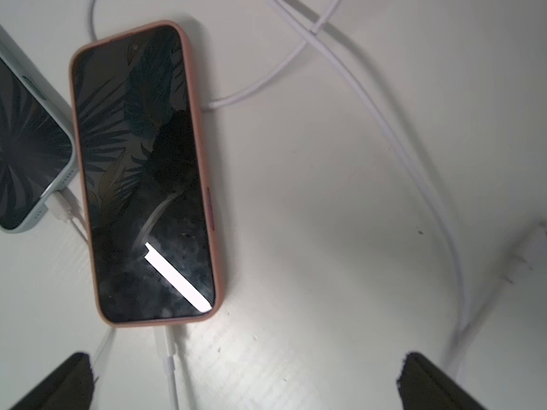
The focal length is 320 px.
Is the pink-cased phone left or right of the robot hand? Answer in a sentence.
Relative to the gripper, the pink-cased phone is on the left.

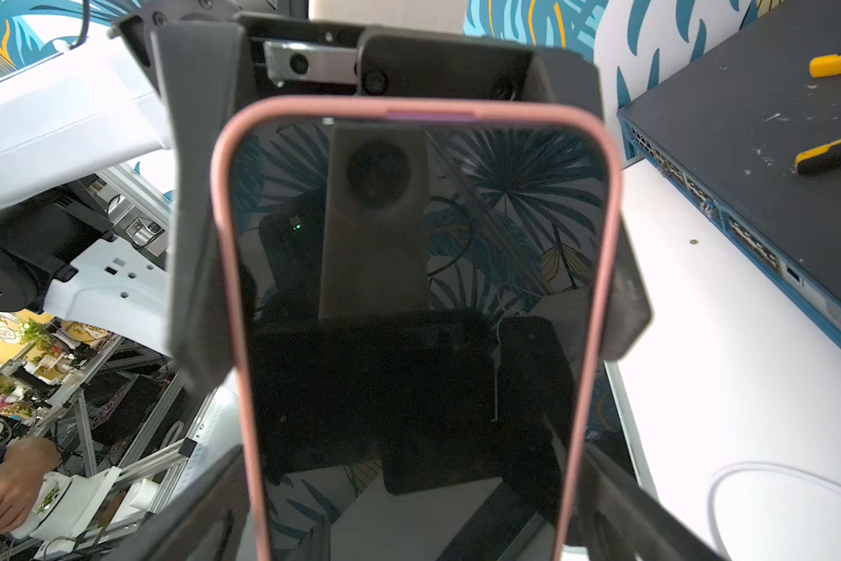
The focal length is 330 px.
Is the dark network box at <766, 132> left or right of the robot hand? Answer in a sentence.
Relative to the gripper, the dark network box at <766, 132> is on the right.

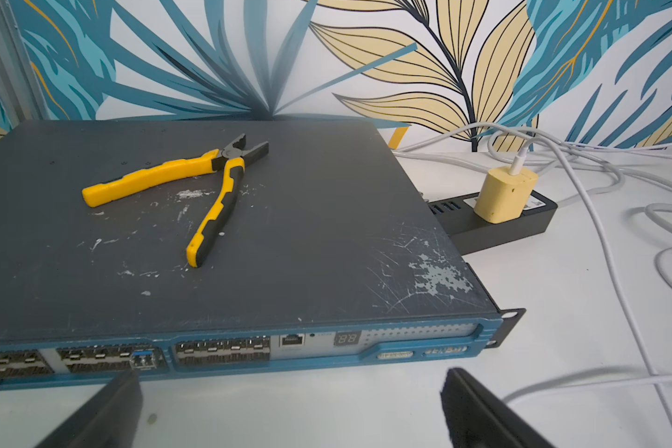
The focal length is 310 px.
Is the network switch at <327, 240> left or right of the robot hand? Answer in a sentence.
Relative to the gripper, the network switch is on the right.

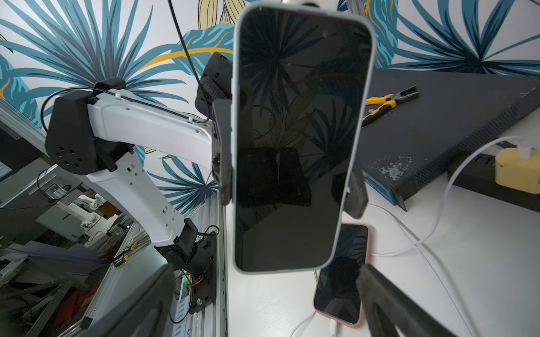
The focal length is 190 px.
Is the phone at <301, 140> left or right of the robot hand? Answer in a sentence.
Relative to the gripper, the phone at <301, 140> is on the right.

